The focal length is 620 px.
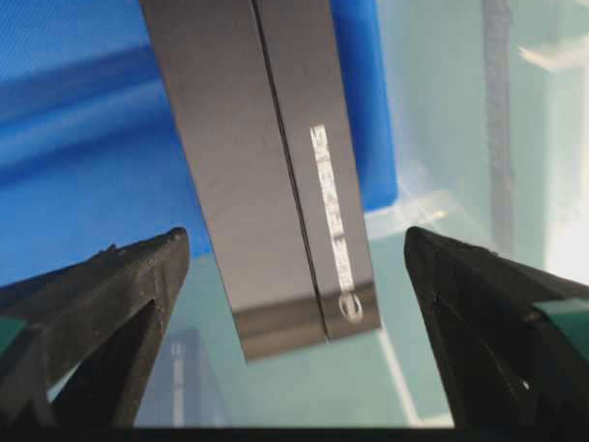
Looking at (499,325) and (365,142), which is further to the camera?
(365,142)

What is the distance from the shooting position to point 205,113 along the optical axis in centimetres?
18.5

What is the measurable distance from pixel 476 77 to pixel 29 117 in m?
0.19

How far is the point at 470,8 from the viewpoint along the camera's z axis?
211 millimetres

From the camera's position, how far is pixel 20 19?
0.787 ft

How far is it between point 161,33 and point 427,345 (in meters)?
0.15

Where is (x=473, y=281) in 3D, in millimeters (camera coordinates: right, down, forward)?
(34, 12, 119)

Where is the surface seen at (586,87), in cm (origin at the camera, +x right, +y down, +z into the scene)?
(7.1, -3.2, 15.0)

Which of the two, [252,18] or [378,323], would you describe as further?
[378,323]

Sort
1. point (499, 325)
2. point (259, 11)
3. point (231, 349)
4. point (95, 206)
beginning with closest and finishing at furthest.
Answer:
point (499, 325)
point (259, 11)
point (231, 349)
point (95, 206)

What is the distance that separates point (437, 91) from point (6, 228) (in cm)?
20.3

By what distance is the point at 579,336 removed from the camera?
0.09 m

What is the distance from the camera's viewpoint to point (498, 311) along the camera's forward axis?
0.11 meters

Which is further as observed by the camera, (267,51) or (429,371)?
(429,371)

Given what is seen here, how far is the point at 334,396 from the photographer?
0.23 m

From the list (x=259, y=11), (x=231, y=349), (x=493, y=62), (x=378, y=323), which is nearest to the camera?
(x=259, y=11)

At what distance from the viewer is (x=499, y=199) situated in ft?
0.68

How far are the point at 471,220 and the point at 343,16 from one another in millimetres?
101

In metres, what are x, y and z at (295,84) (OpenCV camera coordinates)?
(0.000, -0.041, 0.185)

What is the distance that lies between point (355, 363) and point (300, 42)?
0.412ft

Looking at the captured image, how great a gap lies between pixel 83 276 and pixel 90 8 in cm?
15.7

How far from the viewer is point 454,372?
0.439 ft

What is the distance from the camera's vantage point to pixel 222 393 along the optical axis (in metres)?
0.24
